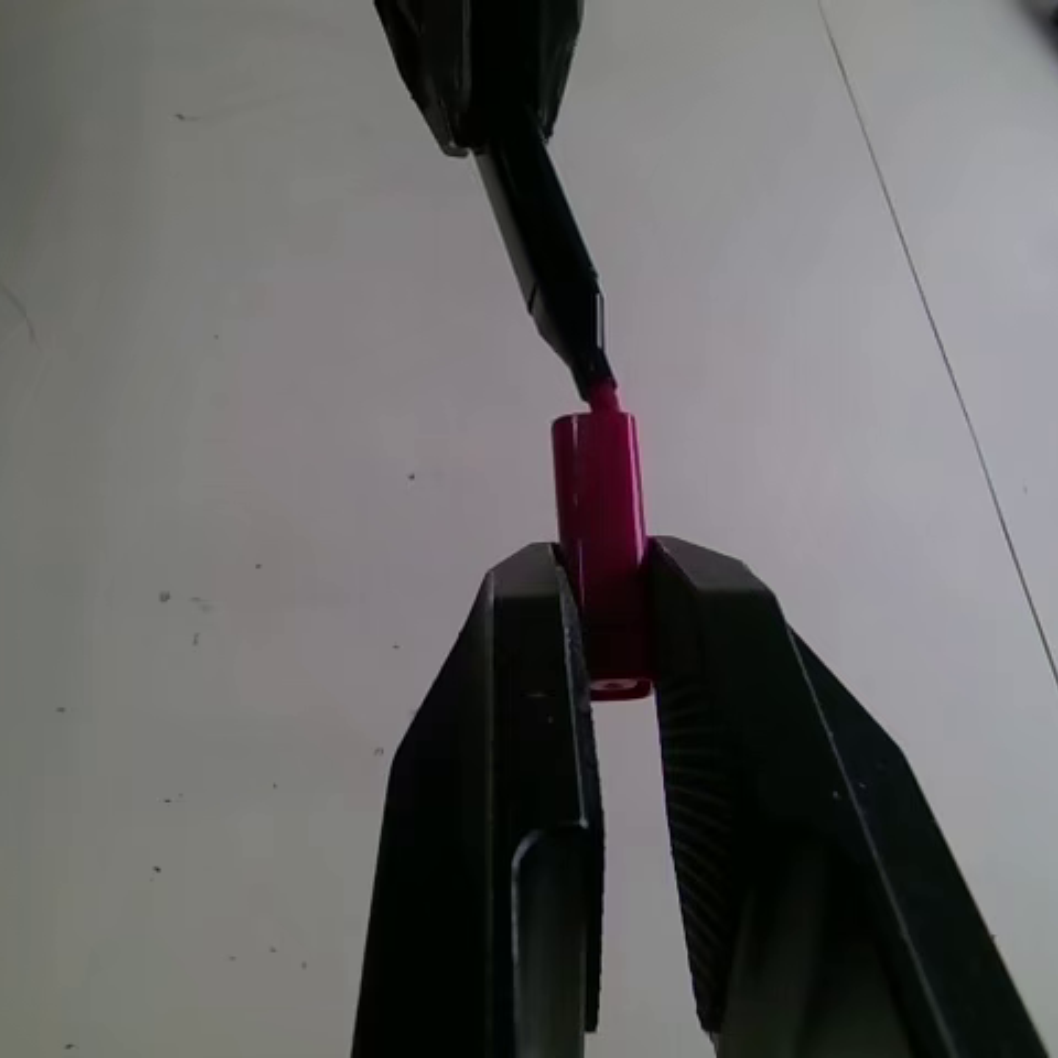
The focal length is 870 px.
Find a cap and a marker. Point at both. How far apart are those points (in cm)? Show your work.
Cap: pixel (598, 497), depth ≈ 10.0 cm
Marker: pixel (538, 219), depth ≈ 11.1 cm
Gap in the image plane ≈ 3.7 cm
Depth gap = 11.1 − 10.0 = 1.1 cm
Total distance = √(gap in the image plane² + depth gap²) = √(3.7² + 1.1²) = 3.9 cm
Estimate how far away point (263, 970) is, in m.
0.143
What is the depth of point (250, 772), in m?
0.157
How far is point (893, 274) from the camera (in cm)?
32.4
